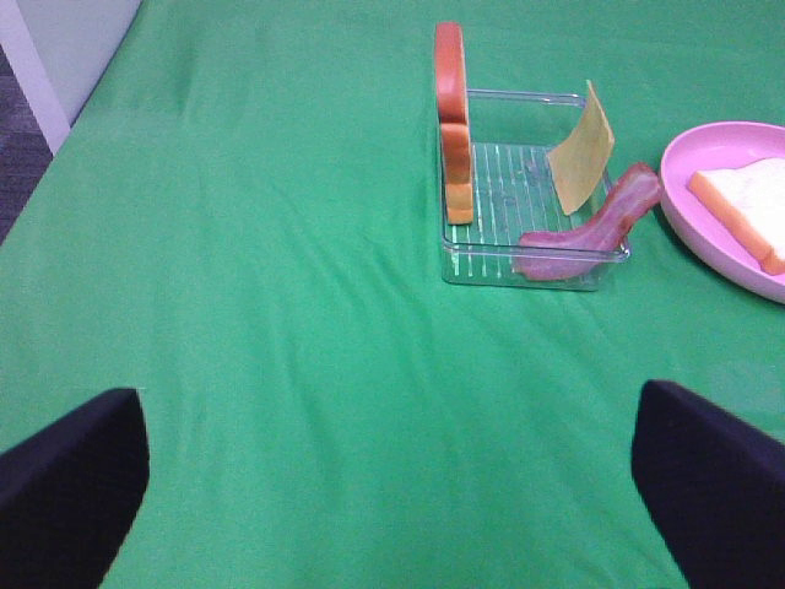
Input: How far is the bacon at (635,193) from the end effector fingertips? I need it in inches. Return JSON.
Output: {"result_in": 14.3}
